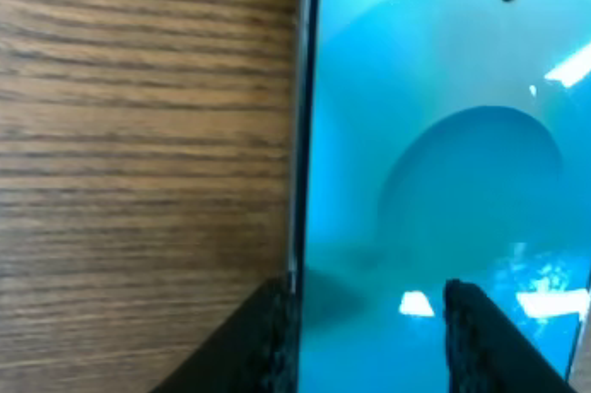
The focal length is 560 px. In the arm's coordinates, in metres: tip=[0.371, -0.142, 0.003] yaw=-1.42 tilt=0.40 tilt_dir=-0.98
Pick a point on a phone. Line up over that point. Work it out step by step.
Phone: pixel (473, 52)
Where the gripper would land: (360, 289)
Offset right in the image ~ 0.019 m
Offset up in the image ~ 0.043 m
Image right, in the arm's axes = (cos(yaw), sin(yaw)) = (cos(-1.42), sin(-1.42)) = (0.150, -0.989)
Image up, in the arm's axes = (-sin(yaw), cos(yaw)) = (0.989, 0.150)
Move = offset right * image right + offset up * image up = 0.019 * (0.150, -0.989) + 0.043 * (0.989, 0.150) = (0.045, -0.012) m
Goal = tip + move = (0.371, -0.142) + (0.045, -0.012) = (0.416, -0.154) m
Length of the move = sqrt(0.045**2 + (-0.012)**2) = 0.047 m
Lined up already (within 0.02 m)? 0.047 >= 0.02, so no
